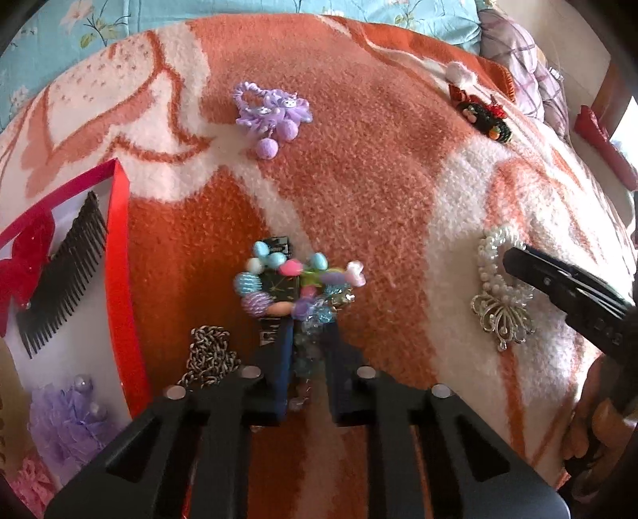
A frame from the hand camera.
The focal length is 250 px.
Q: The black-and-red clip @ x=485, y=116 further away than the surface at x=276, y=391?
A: yes
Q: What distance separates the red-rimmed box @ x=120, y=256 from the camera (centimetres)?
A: Close to 11.3 centimetres.
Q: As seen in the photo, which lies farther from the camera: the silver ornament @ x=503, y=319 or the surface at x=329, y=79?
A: Farther: the surface at x=329, y=79
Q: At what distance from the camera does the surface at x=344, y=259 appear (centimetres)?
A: The surface at x=344, y=259 sits about 14.0 centimetres away.
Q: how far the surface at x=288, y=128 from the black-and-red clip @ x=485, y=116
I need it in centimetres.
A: Estimated: 23.9 centimetres.
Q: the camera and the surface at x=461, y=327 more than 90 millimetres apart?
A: yes
